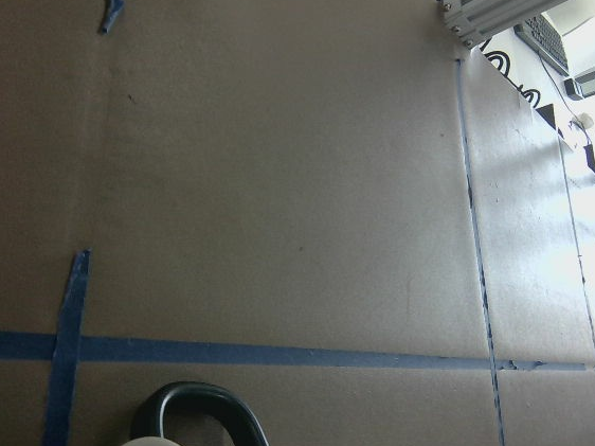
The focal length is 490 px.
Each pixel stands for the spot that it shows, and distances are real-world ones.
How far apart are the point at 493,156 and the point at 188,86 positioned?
0.431 meters

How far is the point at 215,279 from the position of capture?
254 millimetres

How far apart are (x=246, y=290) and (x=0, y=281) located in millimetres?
118

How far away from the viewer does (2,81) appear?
200 millimetres

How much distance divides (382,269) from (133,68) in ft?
0.714

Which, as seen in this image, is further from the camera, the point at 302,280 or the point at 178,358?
the point at 302,280

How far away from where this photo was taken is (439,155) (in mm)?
479

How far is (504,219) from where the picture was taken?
566 mm

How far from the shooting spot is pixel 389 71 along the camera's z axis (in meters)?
0.440

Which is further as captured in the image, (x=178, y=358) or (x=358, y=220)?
(x=358, y=220)

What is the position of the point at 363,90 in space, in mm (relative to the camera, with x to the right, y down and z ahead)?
(54, -108, 401)

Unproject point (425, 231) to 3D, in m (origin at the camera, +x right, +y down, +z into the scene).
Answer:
(0.111, 0.007, 0.425)

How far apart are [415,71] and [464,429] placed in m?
0.328

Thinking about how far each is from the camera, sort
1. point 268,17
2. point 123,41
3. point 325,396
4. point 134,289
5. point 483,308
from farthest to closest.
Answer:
point 483,308 → point 268,17 → point 325,396 → point 123,41 → point 134,289

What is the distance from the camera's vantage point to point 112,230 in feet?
0.720

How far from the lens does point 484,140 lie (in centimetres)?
57.2

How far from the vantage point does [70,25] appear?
22.7cm

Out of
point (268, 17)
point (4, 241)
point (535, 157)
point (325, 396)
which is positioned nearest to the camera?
point (4, 241)

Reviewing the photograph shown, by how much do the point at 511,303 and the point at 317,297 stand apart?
0.316 meters

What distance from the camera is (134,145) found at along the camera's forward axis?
237mm

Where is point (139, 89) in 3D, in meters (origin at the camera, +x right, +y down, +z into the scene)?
(-0.078, -0.066, 0.246)

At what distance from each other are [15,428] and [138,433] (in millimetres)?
44
